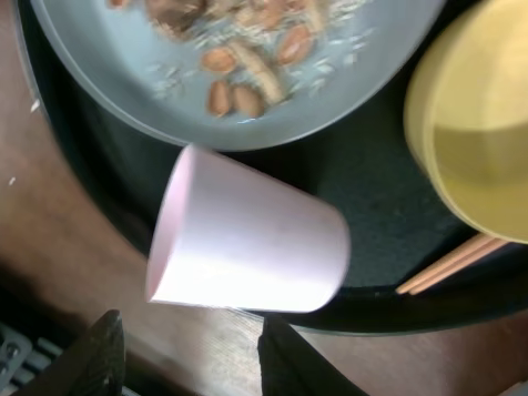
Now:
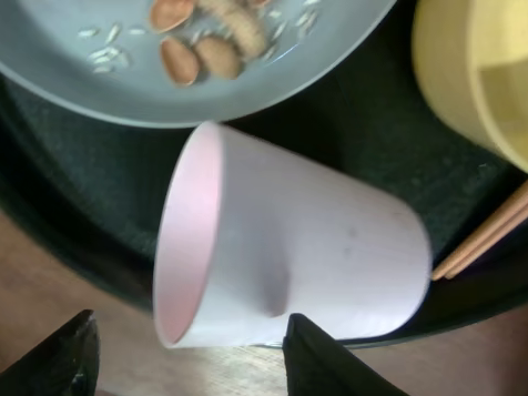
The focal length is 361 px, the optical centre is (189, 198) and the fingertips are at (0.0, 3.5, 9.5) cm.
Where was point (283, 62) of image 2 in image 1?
[295, 112]
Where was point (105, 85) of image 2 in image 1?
[159, 108]
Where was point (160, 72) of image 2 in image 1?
[201, 104]
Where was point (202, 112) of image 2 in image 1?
[225, 140]
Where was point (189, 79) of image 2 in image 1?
[220, 112]
